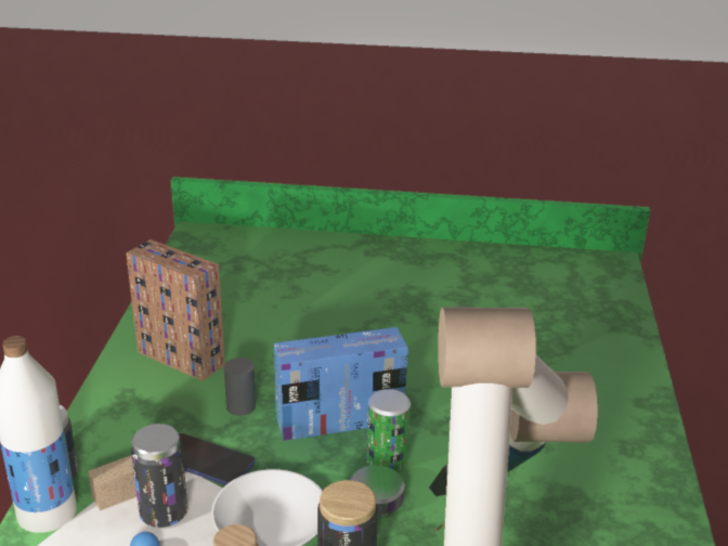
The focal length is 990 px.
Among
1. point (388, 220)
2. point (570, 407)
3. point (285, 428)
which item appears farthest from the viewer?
point (388, 220)

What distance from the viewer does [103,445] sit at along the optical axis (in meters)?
1.621

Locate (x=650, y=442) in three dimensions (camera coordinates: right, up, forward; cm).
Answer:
(47.9, -28.4, 166.0)

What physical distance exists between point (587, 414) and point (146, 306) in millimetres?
944

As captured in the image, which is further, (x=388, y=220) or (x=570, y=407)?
(x=388, y=220)

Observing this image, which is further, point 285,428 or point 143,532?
point 285,428

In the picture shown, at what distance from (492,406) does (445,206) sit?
4.201 feet

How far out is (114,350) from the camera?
185.6 cm

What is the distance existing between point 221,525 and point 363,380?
13.33 inches

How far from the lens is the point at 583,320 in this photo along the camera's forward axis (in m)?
1.980

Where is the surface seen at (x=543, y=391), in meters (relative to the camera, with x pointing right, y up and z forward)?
(0.187, -0.124, 1.034)

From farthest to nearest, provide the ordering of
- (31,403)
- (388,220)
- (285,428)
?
(388,220), (285,428), (31,403)

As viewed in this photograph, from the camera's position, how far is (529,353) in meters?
0.943

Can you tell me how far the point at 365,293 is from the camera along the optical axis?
205.2cm

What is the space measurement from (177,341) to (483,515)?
897 millimetres

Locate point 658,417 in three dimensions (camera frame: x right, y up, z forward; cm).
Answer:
(50.9, -25.0, 171.7)

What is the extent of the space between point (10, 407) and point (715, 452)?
193.8cm

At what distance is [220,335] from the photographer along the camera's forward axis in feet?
5.846

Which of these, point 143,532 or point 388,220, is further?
point 388,220

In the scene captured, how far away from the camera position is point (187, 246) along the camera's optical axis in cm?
220.9

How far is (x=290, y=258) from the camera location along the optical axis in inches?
85.49

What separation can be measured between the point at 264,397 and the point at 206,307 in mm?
190

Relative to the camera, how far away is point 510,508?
4.979ft
